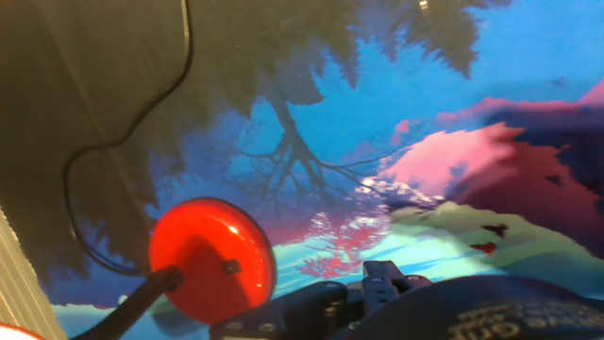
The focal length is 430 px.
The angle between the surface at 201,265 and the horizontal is 1 degree.
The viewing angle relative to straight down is 25 degrees.
